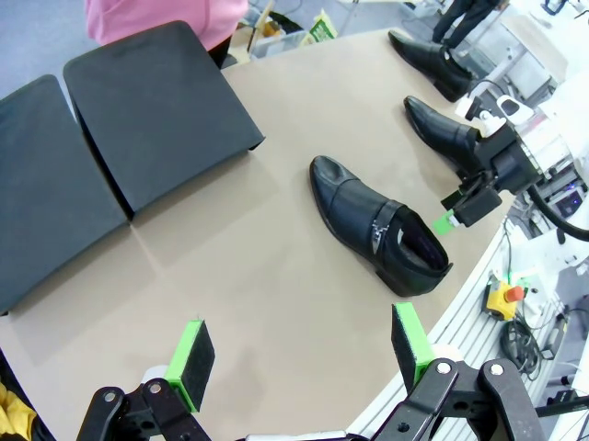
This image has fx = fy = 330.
Q: Depth-wise, the spot at (49, 93) or the spot at (499, 272): which comes first? Reply in plain English.
A: Of the two, the spot at (49, 93) and the spot at (499, 272), the one nearest the camera is the spot at (49, 93).
Q: Say the depth of the spot at (186, 271). Roughly is fine. Reply in plain English.
A: The camera is separated from the spot at (186, 271) by 426 mm.
Q: Tell me if the spot at (175, 28) is farther away than the spot at (391, 85). (Y/N)
A: N
Q: How much more depth does the spot at (365, 247) have than the spot at (8, 208)? Roughly is fine. Reply in plain English.
A: From the viewpoint, the spot at (365, 247) is farther than the spot at (8, 208) by approximately 185 mm.
Q: Any idea how far the spot at (499, 272) is from the spot at (391, 85)? Roughly is fine. Reply in plain English.
A: The spot at (499, 272) and the spot at (391, 85) are 564 mm apart.
Q: Measure the straight-line distance from the spot at (175, 28) to the spot at (186, 271). Roughly is fine. Reply in plain English.
A: The vector from the spot at (175, 28) to the spot at (186, 271) has a length of 370 mm.
